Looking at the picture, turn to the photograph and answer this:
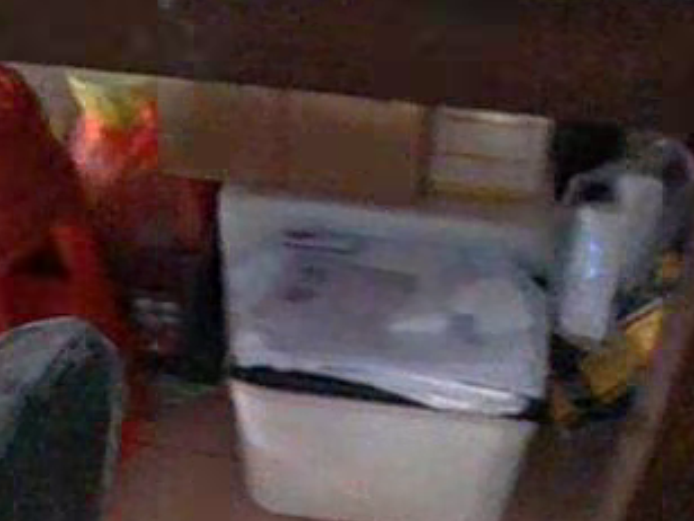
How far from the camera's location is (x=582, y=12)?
45.8cm

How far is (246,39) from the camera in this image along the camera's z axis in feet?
1.623

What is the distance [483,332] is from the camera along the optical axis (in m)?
0.900

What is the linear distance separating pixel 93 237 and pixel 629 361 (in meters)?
0.575

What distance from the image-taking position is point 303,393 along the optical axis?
2.914 ft

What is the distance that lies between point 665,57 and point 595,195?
1.867 feet

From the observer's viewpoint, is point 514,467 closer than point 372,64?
No

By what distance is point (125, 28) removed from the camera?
1.640 ft

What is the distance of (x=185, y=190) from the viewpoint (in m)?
1.114

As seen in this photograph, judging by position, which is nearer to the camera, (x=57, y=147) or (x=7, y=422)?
(x=7, y=422)

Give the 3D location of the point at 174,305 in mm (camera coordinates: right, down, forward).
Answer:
(-218, 58, 1160)

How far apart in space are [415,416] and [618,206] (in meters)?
0.335

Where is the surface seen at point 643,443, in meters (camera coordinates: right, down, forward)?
(0.207, 0.127, 0.625)

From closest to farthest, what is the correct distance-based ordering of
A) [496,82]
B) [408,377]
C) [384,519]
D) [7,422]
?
[7,422], [496,82], [408,377], [384,519]

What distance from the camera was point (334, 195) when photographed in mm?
1050

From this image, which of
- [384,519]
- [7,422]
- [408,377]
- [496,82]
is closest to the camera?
[7,422]

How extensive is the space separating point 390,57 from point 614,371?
586 mm

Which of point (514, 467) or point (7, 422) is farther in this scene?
point (514, 467)

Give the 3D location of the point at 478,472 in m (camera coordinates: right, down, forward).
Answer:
(0.135, 0.218, 0.924)

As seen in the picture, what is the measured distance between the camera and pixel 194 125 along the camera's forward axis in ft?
3.395

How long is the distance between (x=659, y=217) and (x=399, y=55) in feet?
2.037

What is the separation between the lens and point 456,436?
89.2 centimetres

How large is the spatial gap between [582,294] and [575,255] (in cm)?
4.2
